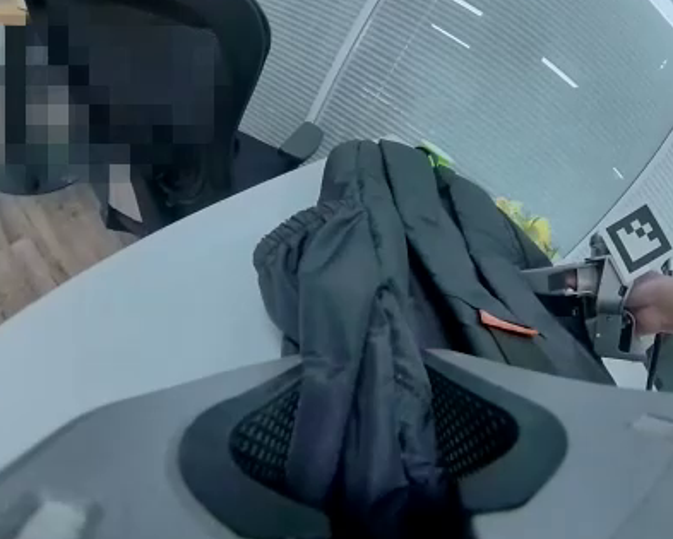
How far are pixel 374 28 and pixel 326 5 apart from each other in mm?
189

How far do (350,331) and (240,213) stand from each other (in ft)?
0.439

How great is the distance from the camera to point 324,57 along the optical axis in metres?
0.692

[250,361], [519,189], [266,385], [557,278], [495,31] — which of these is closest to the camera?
[266,385]

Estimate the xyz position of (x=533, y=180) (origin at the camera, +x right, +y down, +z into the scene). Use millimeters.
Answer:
(655, -281, 684)

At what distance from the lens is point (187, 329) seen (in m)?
0.119

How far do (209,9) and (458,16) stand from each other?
0.788m

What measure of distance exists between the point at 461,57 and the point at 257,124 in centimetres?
77.6

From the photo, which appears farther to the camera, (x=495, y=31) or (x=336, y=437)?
(x=495, y=31)

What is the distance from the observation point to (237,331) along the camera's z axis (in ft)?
0.432

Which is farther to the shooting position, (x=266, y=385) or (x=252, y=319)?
(x=252, y=319)

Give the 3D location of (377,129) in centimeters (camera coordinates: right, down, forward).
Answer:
(13.5, -47.5, 78.5)

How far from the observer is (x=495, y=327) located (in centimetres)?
13.4

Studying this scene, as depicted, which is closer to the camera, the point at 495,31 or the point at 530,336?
the point at 530,336

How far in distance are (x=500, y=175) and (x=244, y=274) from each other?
880 millimetres

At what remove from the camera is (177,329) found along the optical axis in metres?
0.117

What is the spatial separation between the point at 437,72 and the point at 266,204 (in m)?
0.778

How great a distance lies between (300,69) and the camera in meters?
0.739

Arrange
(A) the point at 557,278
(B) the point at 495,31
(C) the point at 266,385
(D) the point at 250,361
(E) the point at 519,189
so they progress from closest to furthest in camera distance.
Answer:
1. (C) the point at 266,385
2. (D) the point at 250,361
3. (A) the point at 557,278
4. (B) the point at 495,31
5. (E) the point at 519,189

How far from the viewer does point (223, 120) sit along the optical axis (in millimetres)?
289

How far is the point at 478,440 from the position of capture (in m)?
0.075

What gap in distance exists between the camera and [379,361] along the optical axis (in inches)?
4.03

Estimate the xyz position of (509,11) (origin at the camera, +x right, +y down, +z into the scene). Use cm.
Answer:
(50.2, -75.2, 43.1)
